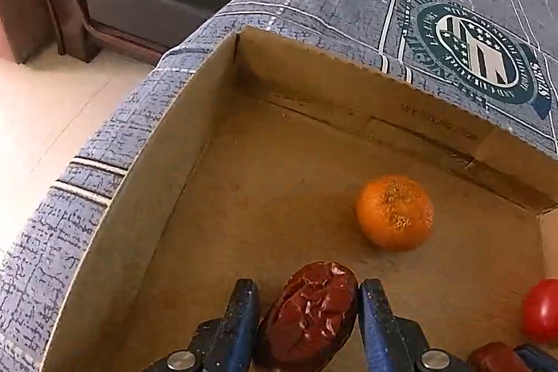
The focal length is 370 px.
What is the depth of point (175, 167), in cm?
13.3
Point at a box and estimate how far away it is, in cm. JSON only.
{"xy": [246, 181], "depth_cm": 15.7}
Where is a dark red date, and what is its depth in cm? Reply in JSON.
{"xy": [309, 321], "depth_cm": 10.9}
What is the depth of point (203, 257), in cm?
13.8
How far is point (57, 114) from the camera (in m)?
0.990
